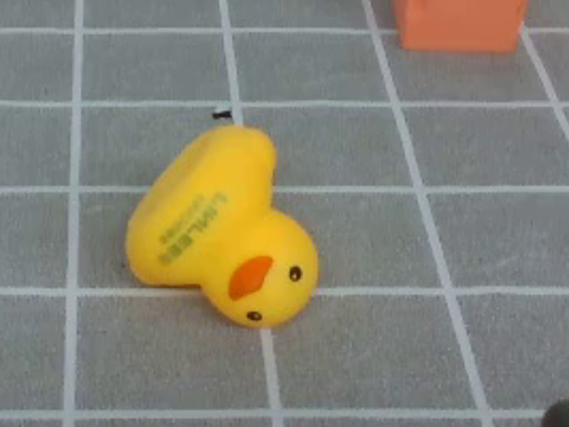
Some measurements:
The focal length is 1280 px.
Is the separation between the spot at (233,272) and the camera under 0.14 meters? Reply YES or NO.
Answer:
NO
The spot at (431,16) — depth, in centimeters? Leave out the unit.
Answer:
41.7
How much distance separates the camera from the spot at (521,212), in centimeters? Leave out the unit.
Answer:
37.0
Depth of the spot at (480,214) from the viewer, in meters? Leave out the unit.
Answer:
0.368
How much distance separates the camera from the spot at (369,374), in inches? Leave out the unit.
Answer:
12.6
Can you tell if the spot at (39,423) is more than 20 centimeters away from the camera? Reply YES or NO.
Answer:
YES
